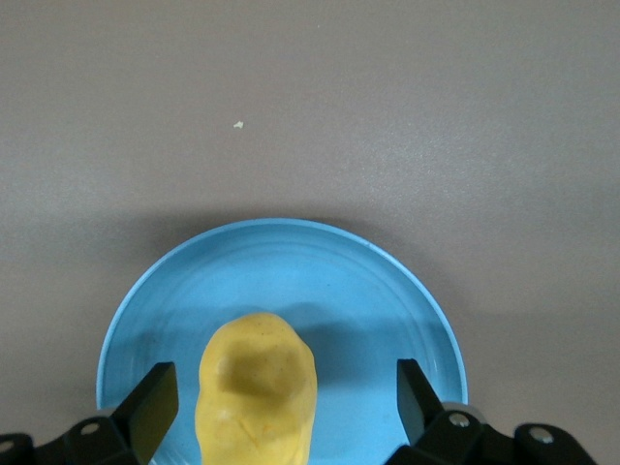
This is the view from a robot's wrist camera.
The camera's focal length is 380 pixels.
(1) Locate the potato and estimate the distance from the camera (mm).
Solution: x=257, y=393, 162 millimetres
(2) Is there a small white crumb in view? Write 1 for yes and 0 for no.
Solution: 1
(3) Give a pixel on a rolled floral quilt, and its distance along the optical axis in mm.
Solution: This photo doesn't show any rolled floral quilt.
